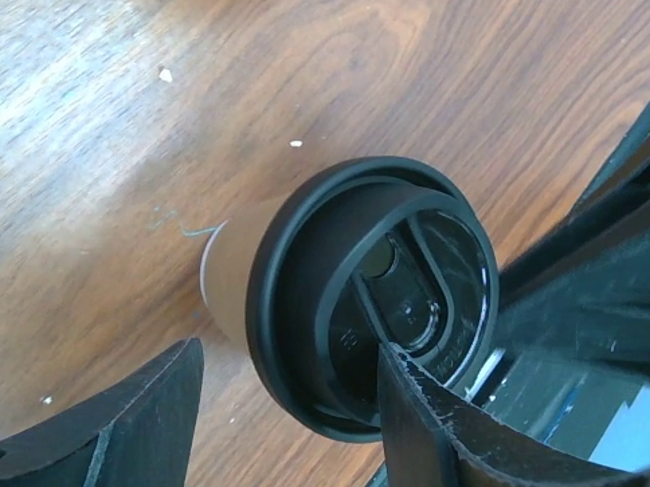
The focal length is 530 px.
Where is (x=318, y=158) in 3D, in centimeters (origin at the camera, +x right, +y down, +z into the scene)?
(-0.3, -4.1, 25.6)

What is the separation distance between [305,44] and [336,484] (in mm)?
222

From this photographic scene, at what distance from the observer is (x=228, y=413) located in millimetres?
236

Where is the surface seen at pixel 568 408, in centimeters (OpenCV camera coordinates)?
(17.0, 11.5, 36.1)

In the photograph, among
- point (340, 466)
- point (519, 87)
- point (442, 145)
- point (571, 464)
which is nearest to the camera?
point (571, 464)

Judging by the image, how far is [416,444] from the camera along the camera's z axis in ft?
0.30

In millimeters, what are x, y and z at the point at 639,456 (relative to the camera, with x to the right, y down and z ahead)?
(251, 170, 410)

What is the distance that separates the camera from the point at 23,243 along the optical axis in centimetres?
19.2

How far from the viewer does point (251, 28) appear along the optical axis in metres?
0.24

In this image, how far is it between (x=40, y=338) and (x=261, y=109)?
0.437 feet

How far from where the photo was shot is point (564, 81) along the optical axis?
352 millimetres

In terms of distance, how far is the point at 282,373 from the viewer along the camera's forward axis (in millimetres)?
142

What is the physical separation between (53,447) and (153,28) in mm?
185

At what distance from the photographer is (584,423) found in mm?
370

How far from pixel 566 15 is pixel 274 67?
0.725 ft

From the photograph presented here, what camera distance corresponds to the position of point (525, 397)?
34.1 cm

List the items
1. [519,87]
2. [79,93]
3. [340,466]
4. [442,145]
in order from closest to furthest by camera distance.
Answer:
[79,93]
[340,466]
[442,145]
[519,87]

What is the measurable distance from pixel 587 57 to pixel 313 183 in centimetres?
30.3

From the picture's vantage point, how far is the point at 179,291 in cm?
22.3

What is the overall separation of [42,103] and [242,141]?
0.263 ft

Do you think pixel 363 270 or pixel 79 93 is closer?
pixel 363 270

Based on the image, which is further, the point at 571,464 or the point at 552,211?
the point at 552,211
